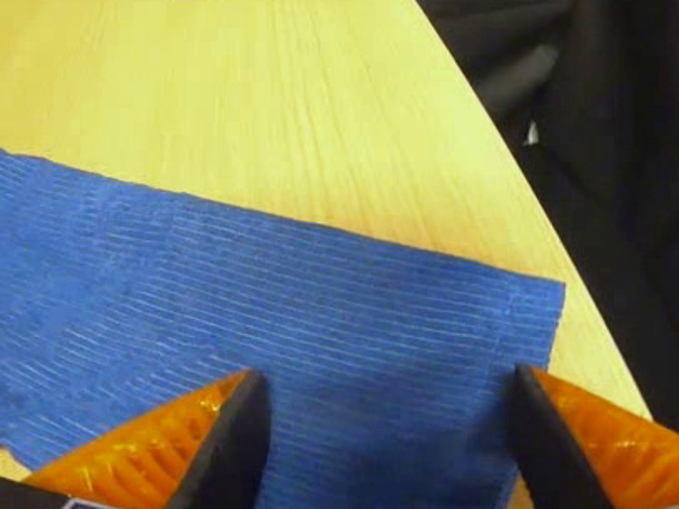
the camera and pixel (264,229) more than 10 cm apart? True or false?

true

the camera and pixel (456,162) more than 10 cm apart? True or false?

true

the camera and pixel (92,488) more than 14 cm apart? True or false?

false

